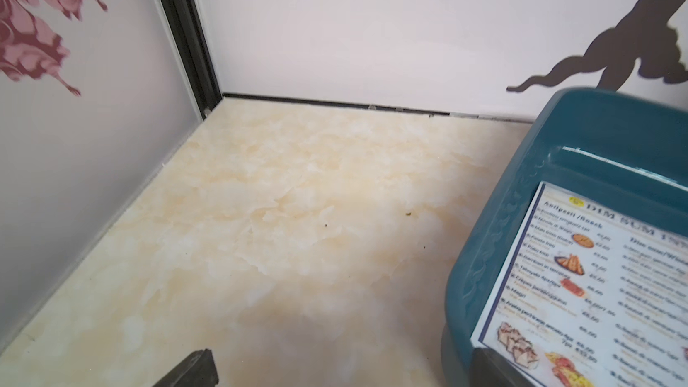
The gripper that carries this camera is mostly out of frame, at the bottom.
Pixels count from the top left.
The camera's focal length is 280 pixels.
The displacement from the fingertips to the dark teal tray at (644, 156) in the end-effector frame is 327 millimeters to the right, 2 millimeters up and 226 millimeters forward.
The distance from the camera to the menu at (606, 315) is 201 millimeters.
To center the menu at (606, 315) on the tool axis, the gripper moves 193 millimeters to the right and 67 millimeters down.
